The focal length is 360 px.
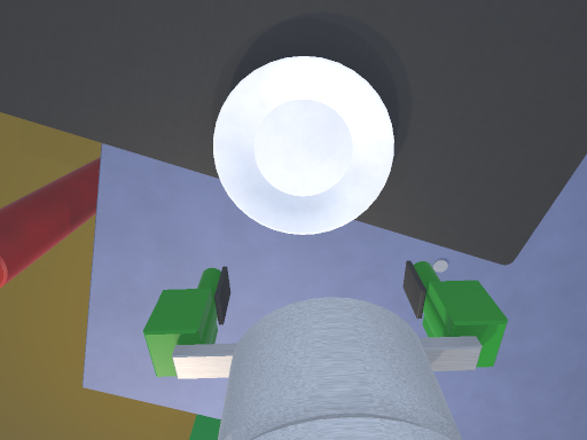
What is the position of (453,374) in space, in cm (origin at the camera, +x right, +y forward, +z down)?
(24.6, 55.7, 23.7)

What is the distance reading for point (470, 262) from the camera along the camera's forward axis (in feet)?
1.551

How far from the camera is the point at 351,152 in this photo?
1.348ft

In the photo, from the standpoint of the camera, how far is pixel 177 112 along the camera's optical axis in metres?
0.402

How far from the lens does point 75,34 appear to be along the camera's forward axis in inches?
14.66

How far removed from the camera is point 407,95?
0.387 metres

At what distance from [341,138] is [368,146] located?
0.032 metres

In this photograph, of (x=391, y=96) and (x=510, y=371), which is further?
(x=510, y=371)

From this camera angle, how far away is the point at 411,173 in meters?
0.423

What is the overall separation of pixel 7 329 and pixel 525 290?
6.616 feet

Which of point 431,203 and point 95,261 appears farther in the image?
point 95,261

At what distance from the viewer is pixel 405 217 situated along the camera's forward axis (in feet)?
1.466

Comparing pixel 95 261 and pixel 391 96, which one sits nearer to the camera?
pixel 391 96

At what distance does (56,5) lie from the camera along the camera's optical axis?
362 mm

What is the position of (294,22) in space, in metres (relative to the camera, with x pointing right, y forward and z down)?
(0.001, 0.361, -0.197)

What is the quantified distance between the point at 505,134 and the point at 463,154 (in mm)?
46

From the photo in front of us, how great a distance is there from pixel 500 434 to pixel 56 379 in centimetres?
194.2
